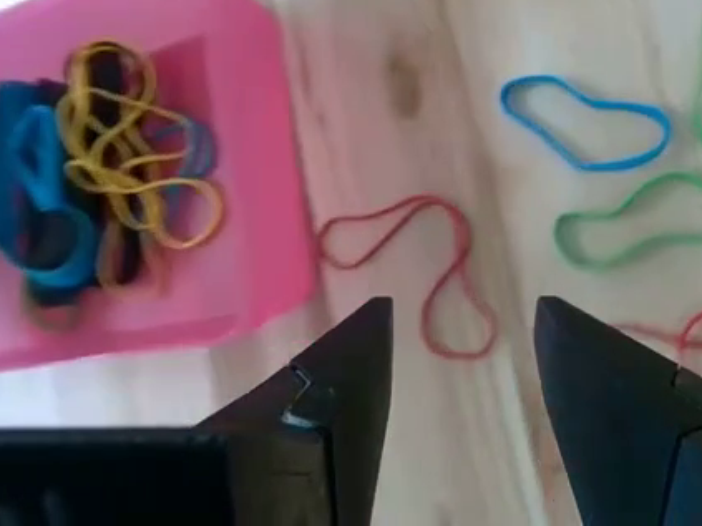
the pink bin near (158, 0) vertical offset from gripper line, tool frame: 7.4 cm up
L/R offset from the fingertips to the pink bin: 15.2 cm left
